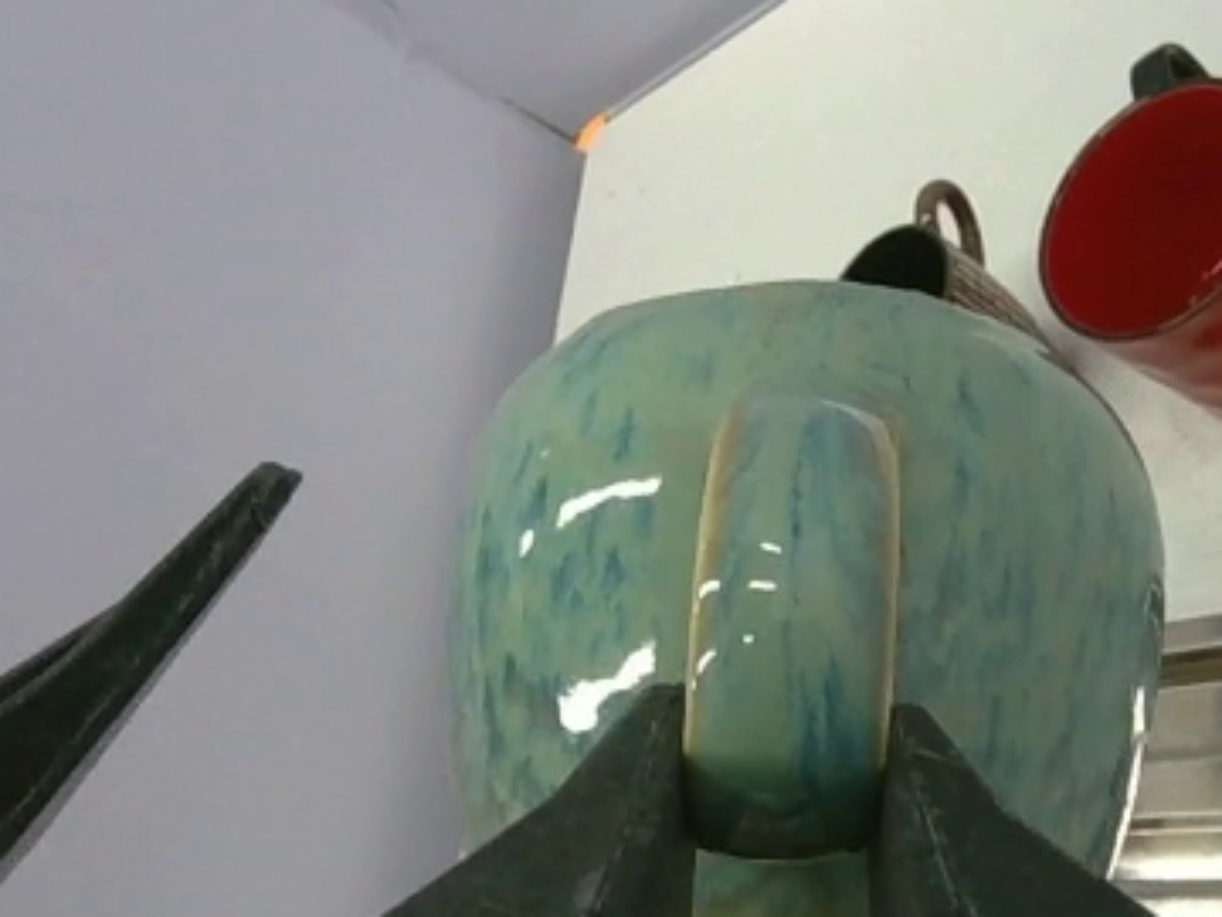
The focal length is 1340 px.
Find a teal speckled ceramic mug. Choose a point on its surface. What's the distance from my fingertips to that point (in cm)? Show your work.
Where the fingertips would meet: at (784, 731), depth ≈ 14.9 cm
Teal speckled ceramic mug: at (823, 507), depth ≈ 13.1 cm
Ahead = object depth - fingertip depth = 13.1 - 14.9 = -1.8 cm
Right of the fingertips ≈ 0.4 cm
Down from the fingertips ≈ -2.4 cm
Distance = √(ahead² + right² + down²) = √((-1.8)² + 0.4² + (-2.4)²) = 3.0 cm
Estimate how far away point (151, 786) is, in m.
0.711
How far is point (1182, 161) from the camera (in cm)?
44.3
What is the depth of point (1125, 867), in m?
0.444
